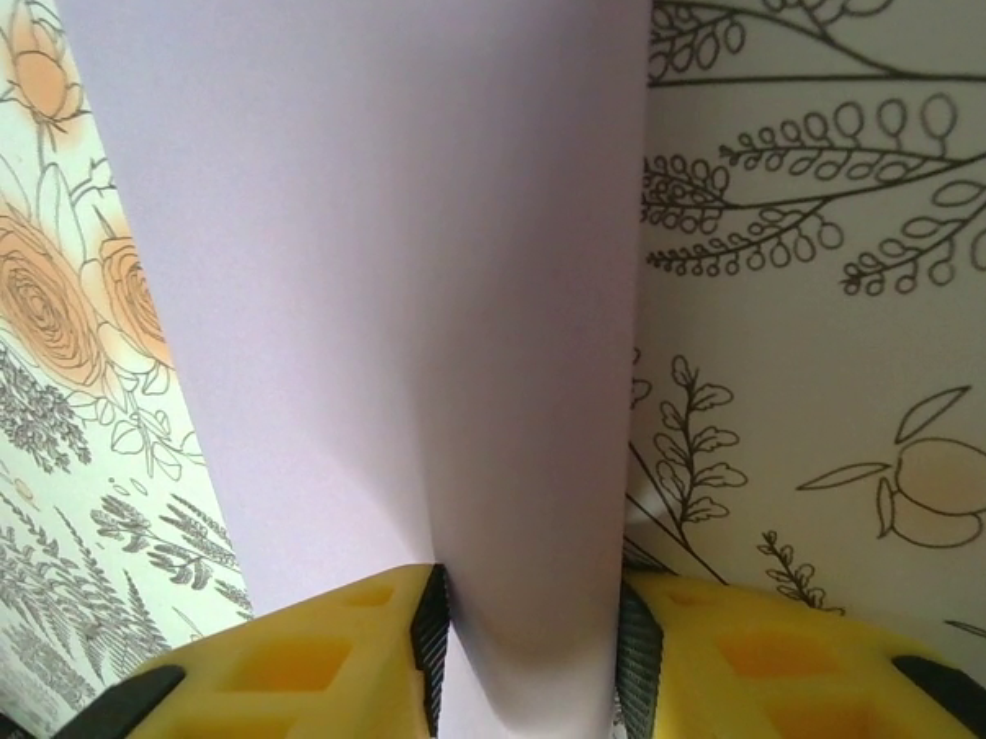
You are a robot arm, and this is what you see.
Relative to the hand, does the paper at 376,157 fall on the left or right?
left
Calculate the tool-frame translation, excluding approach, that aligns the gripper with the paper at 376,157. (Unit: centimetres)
left 1.9, up 6.0
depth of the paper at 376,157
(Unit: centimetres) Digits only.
7.5
